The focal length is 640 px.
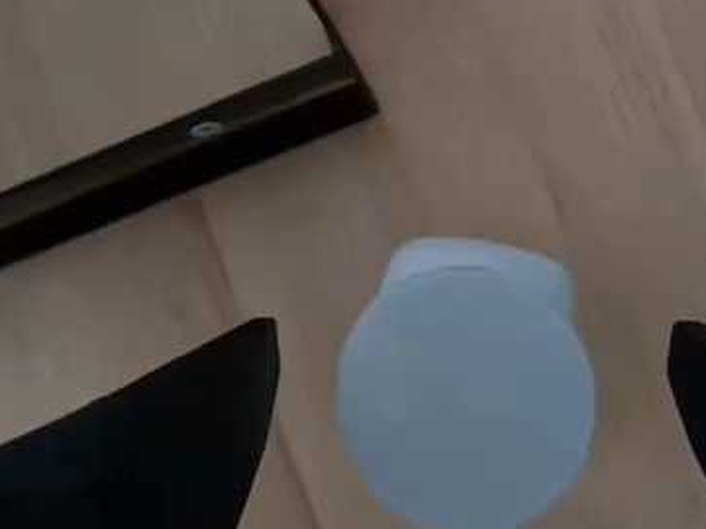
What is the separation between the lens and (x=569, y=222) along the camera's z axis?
0.571 ft

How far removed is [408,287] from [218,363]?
0.03 meters

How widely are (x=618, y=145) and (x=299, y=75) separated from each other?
92 mm

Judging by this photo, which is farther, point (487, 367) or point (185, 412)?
point (487, 367)

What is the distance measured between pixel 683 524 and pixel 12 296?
0.20 m

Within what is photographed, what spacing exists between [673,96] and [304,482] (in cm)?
15.2

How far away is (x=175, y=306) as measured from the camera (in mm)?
194

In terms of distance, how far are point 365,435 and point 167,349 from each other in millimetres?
109

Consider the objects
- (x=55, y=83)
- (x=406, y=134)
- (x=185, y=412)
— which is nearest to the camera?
(x=185, y=412)

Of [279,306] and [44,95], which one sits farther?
[279,306]

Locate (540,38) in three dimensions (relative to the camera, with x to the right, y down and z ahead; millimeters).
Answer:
(54, -66, 177)

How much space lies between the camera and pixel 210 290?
19.2cm

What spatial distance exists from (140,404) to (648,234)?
0.14 m

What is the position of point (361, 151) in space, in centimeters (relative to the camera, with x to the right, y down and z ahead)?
(0.3, -3.3, 18.5)

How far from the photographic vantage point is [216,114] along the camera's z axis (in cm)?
14.8

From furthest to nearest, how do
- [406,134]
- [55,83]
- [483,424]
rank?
[406,134], [55,83], [483,424]

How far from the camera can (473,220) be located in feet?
0.59

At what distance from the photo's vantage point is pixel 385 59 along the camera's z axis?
18.4 cm

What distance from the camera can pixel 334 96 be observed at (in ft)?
0.50

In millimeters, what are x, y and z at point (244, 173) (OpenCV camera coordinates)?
(-31, -27, 191)

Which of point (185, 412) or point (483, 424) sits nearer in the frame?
point (185, 412)

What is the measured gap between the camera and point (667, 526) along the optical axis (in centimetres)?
16.7

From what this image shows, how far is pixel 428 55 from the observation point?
182 millimetres
